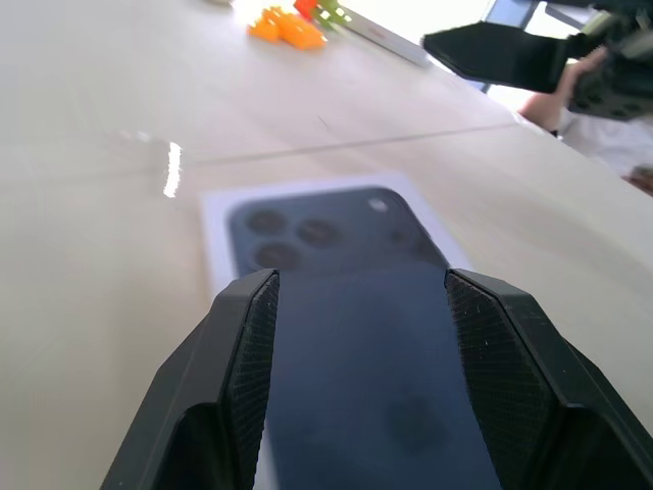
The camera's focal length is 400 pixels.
> The surface at (295, 125): more than 30 inches from the lens or not?
Nope
> Check whether the distance from the camera to the surface at (341, 139) exceeds 20 inches.
Nope
> Relative to the camera, is the surface at (204, 328) nearer than the surface at (567, 58)?
Yep
> The surface at (231, 160) from the surface at (341, 139), distance?
4.4 inches
> Depth estimate for the surface at (231, 160), please.
9.4 inches
> how far away is the surface at (269, 351) from the camera in this shot
3.5 inches
